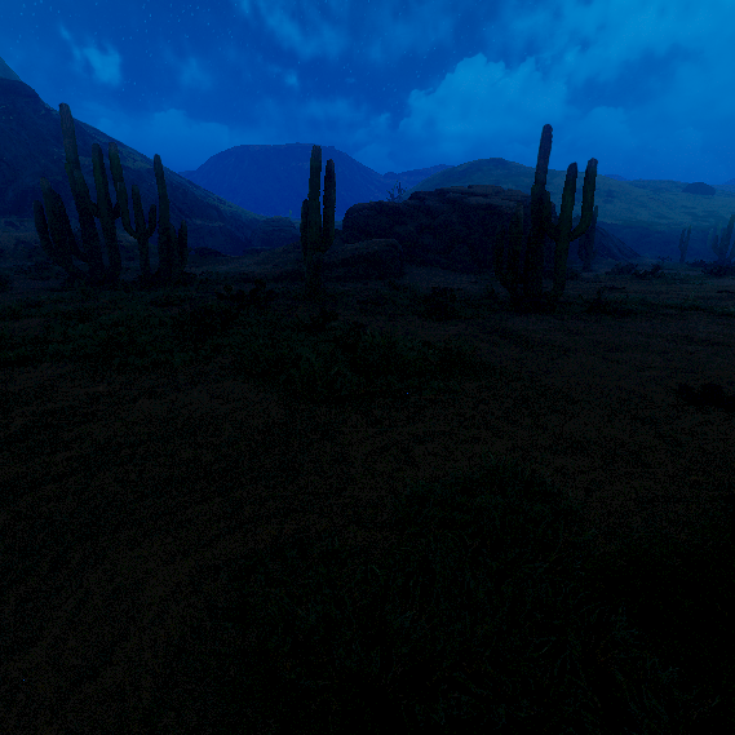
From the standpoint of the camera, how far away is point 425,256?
20225 mm

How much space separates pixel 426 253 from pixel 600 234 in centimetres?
2267

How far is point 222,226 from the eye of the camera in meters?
44.9

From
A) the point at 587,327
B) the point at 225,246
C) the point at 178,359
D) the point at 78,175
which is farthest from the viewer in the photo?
the point at 225,246

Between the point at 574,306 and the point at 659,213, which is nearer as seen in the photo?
the point at 574,306

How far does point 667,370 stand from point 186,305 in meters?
8.39

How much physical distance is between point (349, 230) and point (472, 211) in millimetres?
6593

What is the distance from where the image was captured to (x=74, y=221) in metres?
35.8

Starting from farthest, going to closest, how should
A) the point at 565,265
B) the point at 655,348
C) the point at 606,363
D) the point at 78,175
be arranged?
1. the point at 78,175
2. the point at 565,265
3. the point at 655,348
4. the point at 606,363

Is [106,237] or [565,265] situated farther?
[106,237]

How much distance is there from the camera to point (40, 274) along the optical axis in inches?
645

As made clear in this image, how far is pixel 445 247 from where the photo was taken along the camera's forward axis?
20.9m

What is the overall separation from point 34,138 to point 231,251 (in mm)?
21559

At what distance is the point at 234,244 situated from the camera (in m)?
45.4

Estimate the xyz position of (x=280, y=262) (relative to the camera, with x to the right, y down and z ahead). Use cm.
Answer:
(-489, -585, 2301)

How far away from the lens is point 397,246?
686 inches

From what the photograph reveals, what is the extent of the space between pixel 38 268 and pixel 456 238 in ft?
62.4

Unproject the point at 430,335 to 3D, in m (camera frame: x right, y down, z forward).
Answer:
(1.02, -0.52, 6.75)

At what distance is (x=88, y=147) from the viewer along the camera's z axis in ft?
149

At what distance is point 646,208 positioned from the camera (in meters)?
66.0

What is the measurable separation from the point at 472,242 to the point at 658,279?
25.3ft

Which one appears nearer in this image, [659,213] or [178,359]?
[178,359]

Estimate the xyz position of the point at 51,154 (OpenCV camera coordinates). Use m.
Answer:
(-31.11, -20.88, 39.58)
